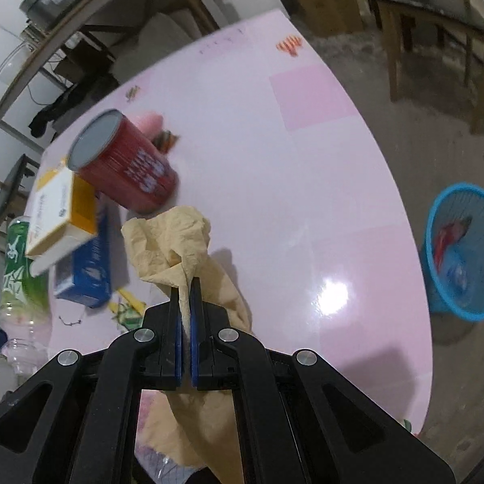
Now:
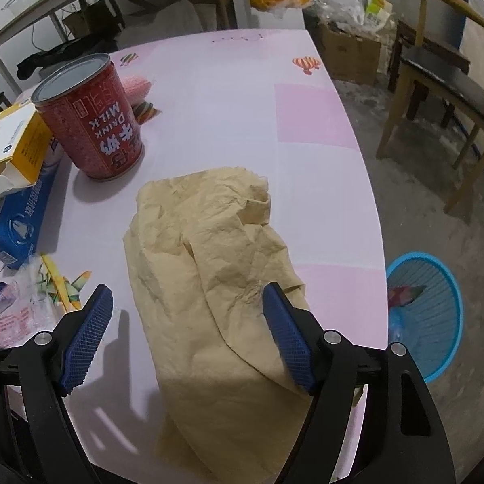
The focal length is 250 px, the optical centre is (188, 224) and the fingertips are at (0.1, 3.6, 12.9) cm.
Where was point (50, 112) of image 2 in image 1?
[89, 173]
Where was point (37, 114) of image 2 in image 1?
[77, 177]
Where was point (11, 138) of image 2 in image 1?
[62, 202]
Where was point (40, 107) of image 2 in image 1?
[78, 172]
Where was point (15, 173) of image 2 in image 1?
[77, 231]
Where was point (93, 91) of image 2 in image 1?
[119, 146]
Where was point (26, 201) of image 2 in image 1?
[91, 249]
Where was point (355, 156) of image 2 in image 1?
[358, 121]
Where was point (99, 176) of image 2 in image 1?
[148, 211]
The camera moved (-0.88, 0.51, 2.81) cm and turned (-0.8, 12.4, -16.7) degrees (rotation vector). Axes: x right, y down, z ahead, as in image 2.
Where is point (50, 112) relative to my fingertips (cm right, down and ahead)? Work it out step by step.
Same point in image 1: (89, 173)
Lens distortion: too large to triangulate
Depth ≈ 12.8 cm
Right of the camera ≈ -8.7 cm
Down from the camera ≈ -7.1 cm
Offset = (right, down, depth) - fingertips = (-8.7, -7.1, 12.8) - (0.1, 3.6, 12.9) = (-8.8, -10.7, -0.1) cm
Is that point where the fingertips would close? no
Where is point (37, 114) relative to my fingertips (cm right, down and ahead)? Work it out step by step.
Same point in image 1: (77, 177)
Lens distortion: too large to triangulate
Depth ≈ 15.9 cm
Right of the camera ≈ -12.2 cm
Down from the camera ≈ -8.9 cm
Offset = (right, down, depth) - fingertips = (-12.2, -8.9, 15.9) - (0.1, 3.6, 12.9) = (-12.3, -12.5, 3.0) cm
Is that point where the fingertips would close? no
